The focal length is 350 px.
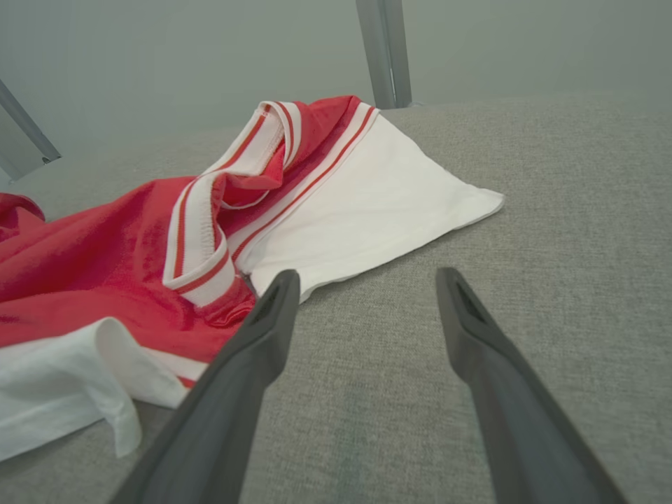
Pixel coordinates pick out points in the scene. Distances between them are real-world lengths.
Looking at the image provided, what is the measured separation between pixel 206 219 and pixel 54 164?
489 millimetres

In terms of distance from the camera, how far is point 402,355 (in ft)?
0.471

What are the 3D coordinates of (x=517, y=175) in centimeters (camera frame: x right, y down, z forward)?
(11.3, -4.7, 20.7)

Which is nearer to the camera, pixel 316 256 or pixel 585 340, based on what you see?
pixel 585 340

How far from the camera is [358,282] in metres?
0.176

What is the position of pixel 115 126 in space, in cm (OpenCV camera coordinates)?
(-56.9, -32.5, 90.9)

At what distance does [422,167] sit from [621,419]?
0.551ft

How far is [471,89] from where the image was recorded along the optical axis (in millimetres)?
608

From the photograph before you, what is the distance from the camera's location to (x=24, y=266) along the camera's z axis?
0.198 m

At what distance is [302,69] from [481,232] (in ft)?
2.000

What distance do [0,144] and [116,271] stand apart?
1.125 m

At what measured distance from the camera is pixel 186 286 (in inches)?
6.52

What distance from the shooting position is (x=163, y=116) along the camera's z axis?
0.841 meters

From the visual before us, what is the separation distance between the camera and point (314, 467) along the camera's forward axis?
0.125 m

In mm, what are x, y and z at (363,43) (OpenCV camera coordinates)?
(49, -370, 604)

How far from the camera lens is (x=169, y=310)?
0.591 feet

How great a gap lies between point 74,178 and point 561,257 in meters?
0.495

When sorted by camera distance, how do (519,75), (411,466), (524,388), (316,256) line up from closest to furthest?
(524,388) → (411,466) → (316,256) → (519,75)

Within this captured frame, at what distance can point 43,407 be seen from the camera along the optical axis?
155mm

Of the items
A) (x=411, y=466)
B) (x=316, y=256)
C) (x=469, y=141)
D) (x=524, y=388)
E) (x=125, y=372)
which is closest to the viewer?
(x=524, y=388)

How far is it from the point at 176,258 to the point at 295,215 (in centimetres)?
7.7

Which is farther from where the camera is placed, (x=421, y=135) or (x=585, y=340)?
(x=421, y=135)

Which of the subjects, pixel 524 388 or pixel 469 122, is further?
pixel 469 122
